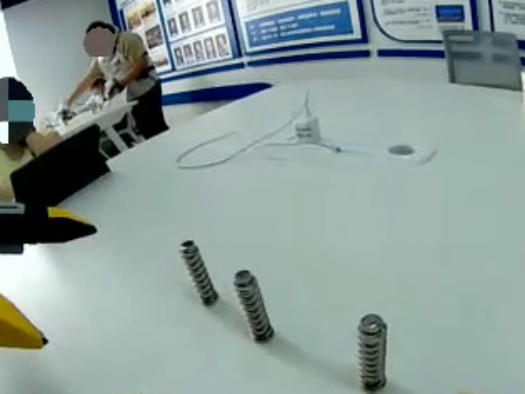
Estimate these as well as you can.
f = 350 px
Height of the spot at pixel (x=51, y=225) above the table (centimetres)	10.1
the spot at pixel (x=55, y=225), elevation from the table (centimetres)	9.9
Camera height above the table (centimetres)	19.2
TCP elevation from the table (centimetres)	7.2
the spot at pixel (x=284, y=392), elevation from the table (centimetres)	0.0
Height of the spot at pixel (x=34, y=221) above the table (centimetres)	11.1
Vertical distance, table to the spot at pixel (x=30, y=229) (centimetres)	10.7
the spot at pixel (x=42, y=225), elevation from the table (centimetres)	10.4
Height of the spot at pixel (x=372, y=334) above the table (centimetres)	5.4
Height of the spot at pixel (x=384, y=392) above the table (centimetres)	0.0
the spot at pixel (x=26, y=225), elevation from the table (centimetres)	11.2
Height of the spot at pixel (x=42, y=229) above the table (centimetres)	10.1
